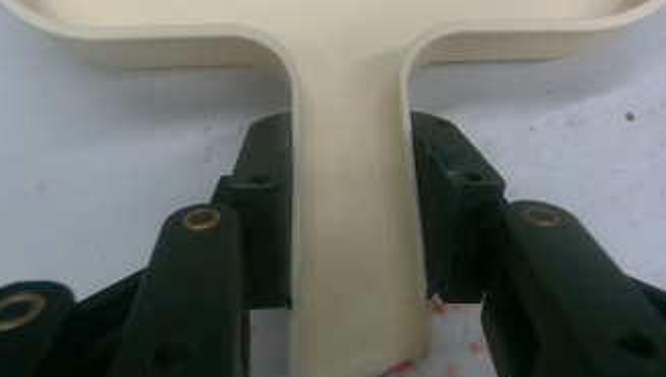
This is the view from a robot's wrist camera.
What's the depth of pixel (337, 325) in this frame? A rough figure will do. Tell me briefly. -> About 10 cm.
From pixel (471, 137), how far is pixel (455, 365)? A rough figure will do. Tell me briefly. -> Estimated: 6 cm.
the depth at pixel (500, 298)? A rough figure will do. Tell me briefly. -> Approximately 7 cm.
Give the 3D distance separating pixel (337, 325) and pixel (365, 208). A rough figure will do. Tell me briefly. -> It comes to 3 cm.
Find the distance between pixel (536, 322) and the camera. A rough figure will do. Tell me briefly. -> Pixel (536, 322) sits about 6 cm away.
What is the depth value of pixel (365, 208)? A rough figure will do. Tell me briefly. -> I'd estimate 10 cm.
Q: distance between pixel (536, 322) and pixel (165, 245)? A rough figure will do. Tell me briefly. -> Best guess: 5 cm.
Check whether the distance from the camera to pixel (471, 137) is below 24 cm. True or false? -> True.
